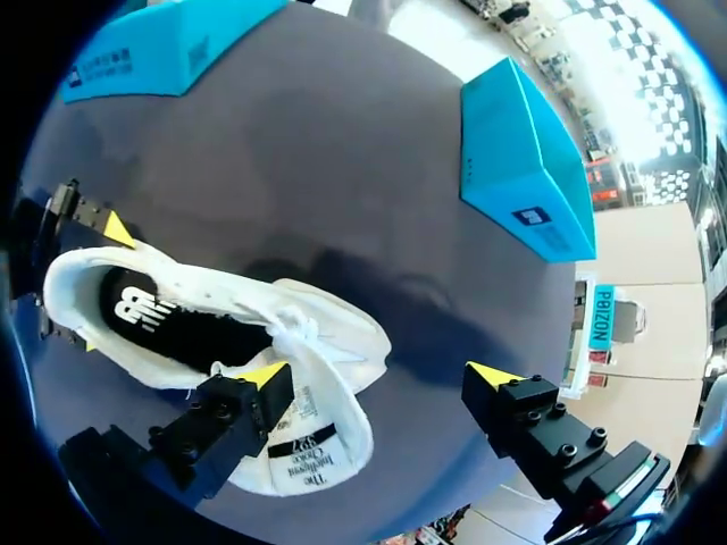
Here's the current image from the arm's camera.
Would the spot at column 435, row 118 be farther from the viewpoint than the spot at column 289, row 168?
yes
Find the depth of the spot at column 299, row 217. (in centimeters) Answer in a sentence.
I'd estimate 22.0 cm.
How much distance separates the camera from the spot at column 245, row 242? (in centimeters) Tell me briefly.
19.4 cm or so.
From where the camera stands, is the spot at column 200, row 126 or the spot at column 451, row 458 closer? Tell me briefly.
The spot at column 200, row 126, I think.
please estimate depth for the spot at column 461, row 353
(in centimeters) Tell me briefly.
32.5 cm or so.
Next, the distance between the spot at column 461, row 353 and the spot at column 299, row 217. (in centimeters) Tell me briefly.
Just about 28.2 cm.
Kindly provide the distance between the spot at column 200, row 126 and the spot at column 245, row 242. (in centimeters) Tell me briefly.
Looks like 14.9 cm.
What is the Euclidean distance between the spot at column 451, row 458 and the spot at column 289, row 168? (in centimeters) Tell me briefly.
Roughly 49.4 cm in a straight line.
